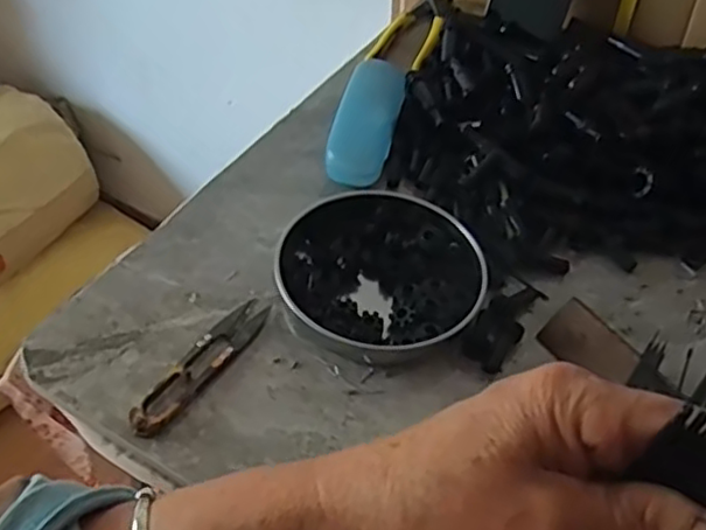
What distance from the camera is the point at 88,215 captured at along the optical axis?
1434 millimetres

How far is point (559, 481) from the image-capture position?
21.3cm

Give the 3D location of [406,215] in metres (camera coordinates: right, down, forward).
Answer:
(0.039, -0.036, 0.536)

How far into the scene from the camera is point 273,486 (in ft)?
0.760

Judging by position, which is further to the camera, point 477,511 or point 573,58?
point 573,58

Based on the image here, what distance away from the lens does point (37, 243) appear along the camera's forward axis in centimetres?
130.2

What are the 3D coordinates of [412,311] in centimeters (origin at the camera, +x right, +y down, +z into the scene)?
(4.0, 3.1, 49.4)

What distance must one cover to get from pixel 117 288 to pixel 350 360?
0.167 metres

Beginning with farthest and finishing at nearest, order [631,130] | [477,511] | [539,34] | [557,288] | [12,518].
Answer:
[539,34] → [631,130] → [557,288] → [12,518] → [477,511]

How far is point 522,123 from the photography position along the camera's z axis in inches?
25.38

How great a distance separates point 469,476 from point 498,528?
1.6 centimetres

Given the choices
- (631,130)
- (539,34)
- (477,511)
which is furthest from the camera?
(539,34)

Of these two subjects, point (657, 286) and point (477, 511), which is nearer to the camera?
point (477, 511)

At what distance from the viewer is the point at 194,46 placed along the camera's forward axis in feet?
5.985

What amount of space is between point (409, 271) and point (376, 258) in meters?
0.032

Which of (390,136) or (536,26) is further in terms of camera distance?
(536,26)

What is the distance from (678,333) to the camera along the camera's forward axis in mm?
515

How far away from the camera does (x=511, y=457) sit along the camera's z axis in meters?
0.211

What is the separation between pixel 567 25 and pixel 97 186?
962mm

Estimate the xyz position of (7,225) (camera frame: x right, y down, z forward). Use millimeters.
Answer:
(-571, -65, 1212)

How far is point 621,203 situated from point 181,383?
36.6 centimetres

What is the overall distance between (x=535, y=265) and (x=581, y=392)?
0.336 meters

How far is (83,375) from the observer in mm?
452
